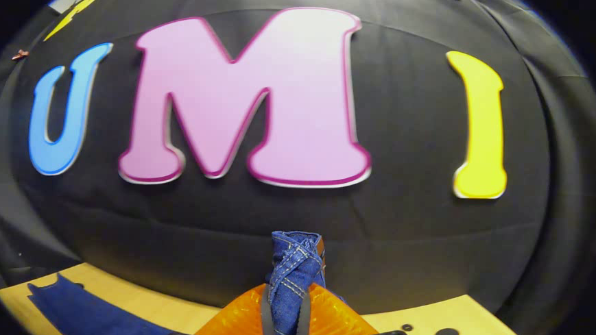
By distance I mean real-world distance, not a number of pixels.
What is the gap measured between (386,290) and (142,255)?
0.563 m

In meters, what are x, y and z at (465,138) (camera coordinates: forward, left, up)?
(0.334, -0.326, 0.071)

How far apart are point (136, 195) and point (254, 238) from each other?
25.5 centimetres

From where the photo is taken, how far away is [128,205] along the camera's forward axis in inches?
13.77

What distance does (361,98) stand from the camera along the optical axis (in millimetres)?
320

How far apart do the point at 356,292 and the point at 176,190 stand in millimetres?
432

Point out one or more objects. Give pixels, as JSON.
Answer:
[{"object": "waist", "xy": [293, 262]}]

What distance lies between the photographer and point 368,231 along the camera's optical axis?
35.8 cm

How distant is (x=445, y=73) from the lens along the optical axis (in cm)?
32.0

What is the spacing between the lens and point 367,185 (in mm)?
342

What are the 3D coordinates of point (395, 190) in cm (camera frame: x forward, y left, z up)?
(34.3, -16.5, -4.0)

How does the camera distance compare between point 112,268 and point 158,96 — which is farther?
point 112,268

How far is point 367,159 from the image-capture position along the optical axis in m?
0.333

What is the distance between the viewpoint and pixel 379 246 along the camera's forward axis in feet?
1.195

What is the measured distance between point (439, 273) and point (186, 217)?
0.563 m

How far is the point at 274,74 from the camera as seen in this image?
31.2 cm
